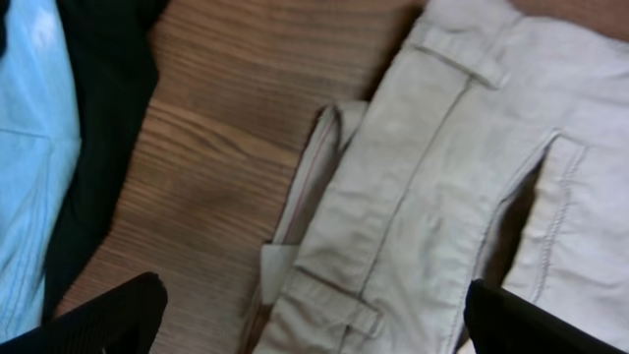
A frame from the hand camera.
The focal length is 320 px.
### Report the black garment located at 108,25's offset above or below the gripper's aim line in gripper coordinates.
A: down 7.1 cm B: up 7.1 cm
B

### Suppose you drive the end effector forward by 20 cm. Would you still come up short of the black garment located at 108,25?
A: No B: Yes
A

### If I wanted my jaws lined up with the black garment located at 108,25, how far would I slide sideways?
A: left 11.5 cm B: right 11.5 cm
A

